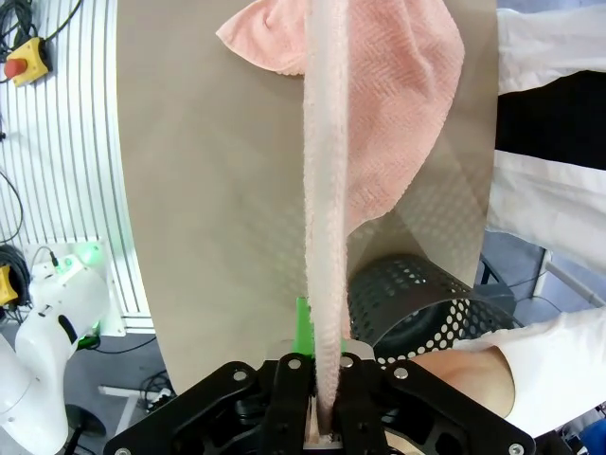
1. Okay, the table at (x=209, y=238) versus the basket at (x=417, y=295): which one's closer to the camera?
the basket
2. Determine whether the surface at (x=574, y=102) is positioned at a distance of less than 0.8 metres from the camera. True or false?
true
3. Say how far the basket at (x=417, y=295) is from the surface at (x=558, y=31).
42.2 centimetres
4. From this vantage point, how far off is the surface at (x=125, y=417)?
158.2 centimetres
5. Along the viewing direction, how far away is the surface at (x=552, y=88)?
35.4 centimetres
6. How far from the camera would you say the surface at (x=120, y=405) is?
182.8 centimetres
